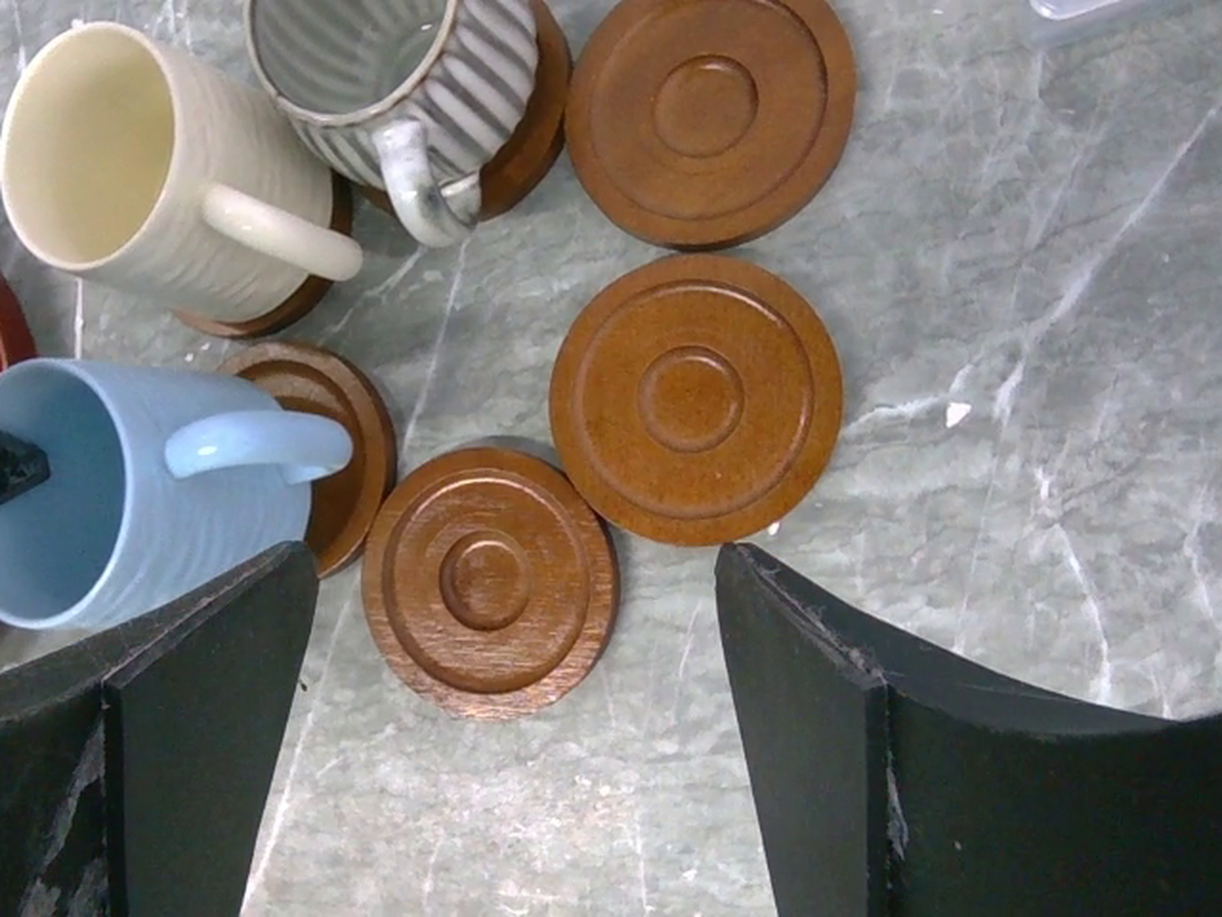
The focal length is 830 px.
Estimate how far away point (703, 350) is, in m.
0.314
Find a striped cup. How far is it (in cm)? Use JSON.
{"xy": [443, 56], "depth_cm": 26.7}
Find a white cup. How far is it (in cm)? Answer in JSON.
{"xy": [168, 190], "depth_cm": 28.3}
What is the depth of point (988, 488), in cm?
28.9
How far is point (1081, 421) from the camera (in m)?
0.281
